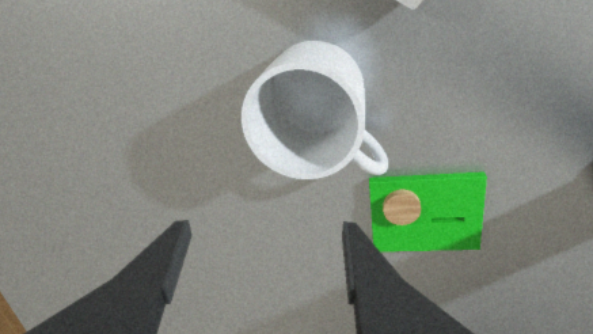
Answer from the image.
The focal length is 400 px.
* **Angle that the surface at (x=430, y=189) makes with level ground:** 0 deg
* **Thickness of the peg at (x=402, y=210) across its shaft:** 0.034 metres
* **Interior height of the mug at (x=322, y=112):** 0.074 metres
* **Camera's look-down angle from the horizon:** 60 deg
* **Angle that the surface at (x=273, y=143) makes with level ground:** 89 deg
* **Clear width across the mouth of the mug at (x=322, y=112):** 0.077 metres
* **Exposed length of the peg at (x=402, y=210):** 0.009 metres
